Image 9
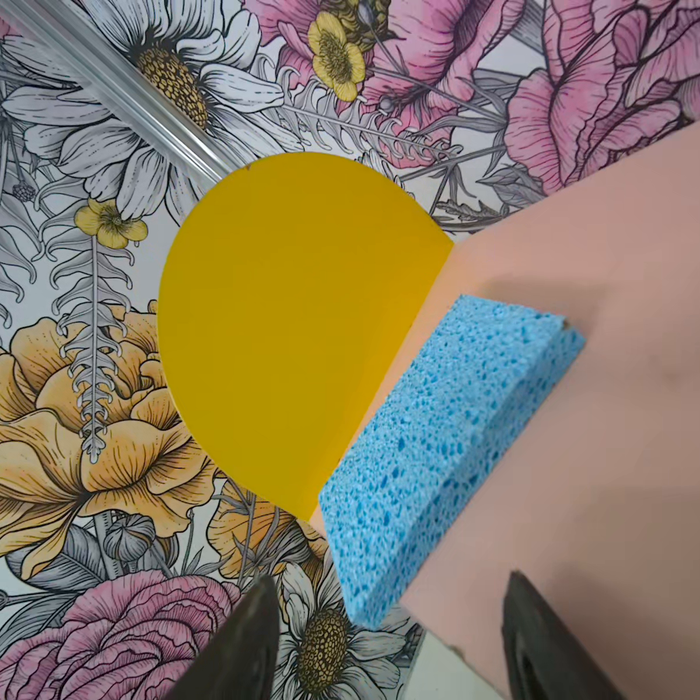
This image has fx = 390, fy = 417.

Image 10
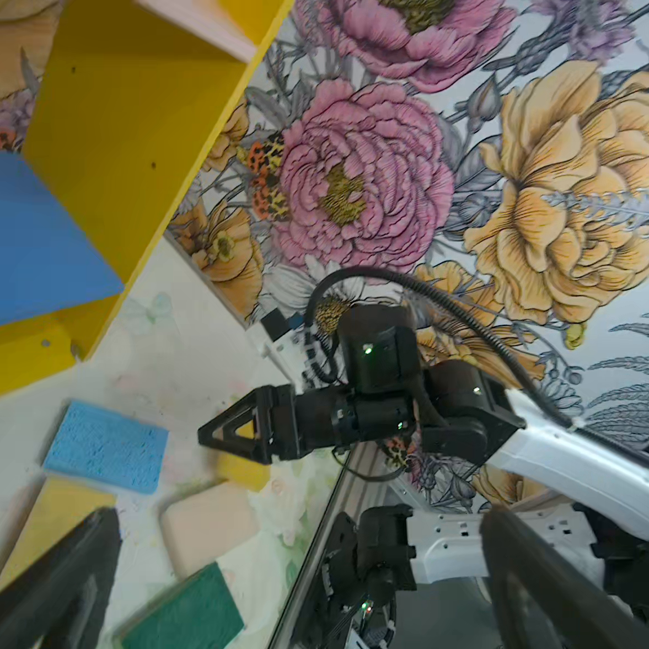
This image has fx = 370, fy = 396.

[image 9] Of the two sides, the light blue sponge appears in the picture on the right.
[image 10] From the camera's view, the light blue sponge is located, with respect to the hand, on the left.
